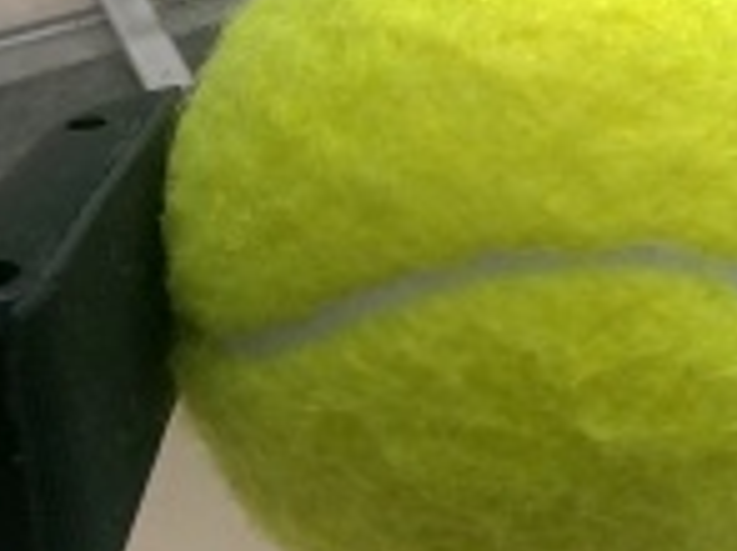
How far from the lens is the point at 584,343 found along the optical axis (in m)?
0.07

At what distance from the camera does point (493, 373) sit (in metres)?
0.07

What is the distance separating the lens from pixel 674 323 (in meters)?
0.07

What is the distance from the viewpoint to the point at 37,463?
0.263 ft

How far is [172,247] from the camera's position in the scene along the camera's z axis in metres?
0.10
